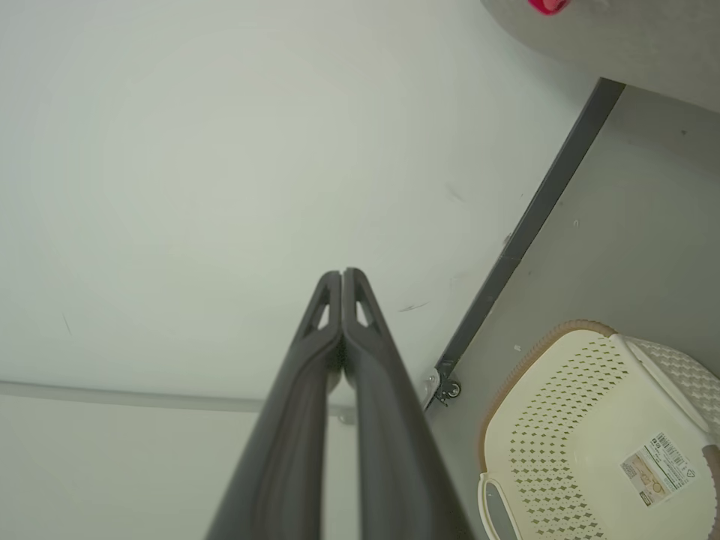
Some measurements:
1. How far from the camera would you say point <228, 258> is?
Point <228, 258> sits about 62.7 cm away.
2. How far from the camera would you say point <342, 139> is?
Point <342, 139> sits about 53.4 cm away.
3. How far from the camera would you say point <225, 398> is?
Point <225, 398> sits about 85.9 cm away.
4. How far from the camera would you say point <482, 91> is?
Point <482, 91> sits about 52.8 cm away.
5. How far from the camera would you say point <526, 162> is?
Point <526, 162> sits about 61.3 cm away.
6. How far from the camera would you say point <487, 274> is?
Point <487, 274> sits about 75.1 cm away.
